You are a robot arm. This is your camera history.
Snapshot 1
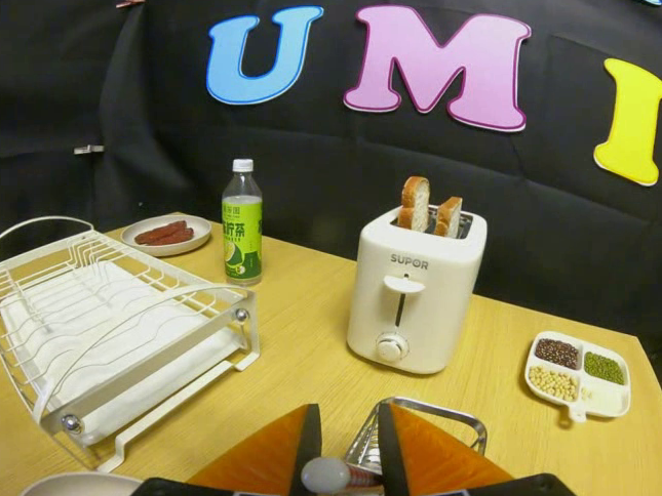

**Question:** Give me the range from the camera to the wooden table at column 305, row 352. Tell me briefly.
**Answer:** I'd estimate 37.7 centimeters.

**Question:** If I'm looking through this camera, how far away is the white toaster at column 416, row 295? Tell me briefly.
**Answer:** Depth: 30.4 centimeters.

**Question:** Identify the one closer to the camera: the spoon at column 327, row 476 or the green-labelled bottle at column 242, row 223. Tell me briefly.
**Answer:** The spoon is closer to the camera.

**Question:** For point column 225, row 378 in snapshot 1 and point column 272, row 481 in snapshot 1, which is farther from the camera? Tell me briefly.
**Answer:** Point column 225, row 378 in snapshot 1 lies farther out.

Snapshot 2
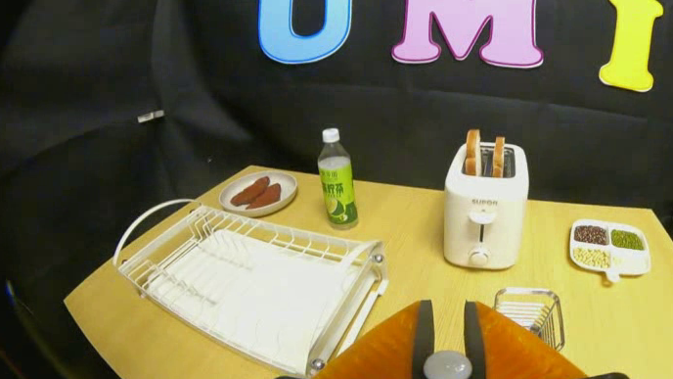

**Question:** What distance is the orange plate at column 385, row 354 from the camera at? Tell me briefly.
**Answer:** Roughly 9.8 centimeters from the viewpoint.

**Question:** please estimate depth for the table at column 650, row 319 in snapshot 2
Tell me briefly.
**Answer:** Close to 25.3 centimeters.

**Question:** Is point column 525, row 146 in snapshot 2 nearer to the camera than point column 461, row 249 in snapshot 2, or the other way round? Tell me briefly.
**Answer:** Point column 461, row 249 in snapshot 2.

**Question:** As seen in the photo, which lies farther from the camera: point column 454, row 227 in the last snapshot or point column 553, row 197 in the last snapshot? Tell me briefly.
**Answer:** Looks like point column 553, row 197 in the last snapshot.

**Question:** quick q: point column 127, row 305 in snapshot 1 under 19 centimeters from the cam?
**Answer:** no

